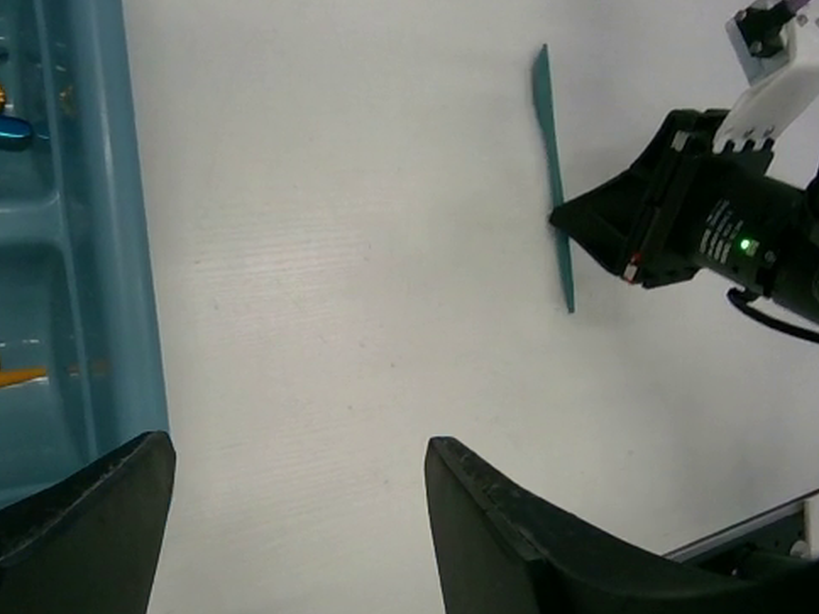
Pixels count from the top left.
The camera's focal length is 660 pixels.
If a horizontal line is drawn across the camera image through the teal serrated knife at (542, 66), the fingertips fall below it.
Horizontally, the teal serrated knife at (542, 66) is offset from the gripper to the right.
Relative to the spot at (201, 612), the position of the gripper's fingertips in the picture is higher.
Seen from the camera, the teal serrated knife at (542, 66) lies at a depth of 46.0 centimetres.
